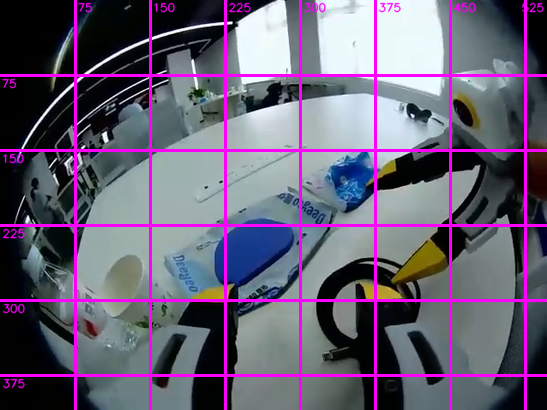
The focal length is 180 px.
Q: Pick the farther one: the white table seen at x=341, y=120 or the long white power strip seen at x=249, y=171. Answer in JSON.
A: {"result": "white table"}
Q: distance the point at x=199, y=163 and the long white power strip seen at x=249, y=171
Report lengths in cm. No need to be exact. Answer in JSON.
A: {"result_cm": 18}
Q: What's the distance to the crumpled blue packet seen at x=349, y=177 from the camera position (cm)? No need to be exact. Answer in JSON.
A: {"result_cm": 30}
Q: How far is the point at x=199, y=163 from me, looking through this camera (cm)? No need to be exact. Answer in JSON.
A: {"result_cm": 45}
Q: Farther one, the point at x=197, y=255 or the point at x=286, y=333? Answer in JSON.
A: {"result": "point at x=197, y=255"}
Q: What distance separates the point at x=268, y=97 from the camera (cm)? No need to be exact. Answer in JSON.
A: {"result_cm": 216}
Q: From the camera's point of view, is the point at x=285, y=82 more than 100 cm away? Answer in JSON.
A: {"result": true}
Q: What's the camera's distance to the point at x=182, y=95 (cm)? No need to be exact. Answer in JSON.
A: {"result_cm": 363}
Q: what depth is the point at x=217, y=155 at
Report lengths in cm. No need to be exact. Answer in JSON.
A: {"result_cm": 46}
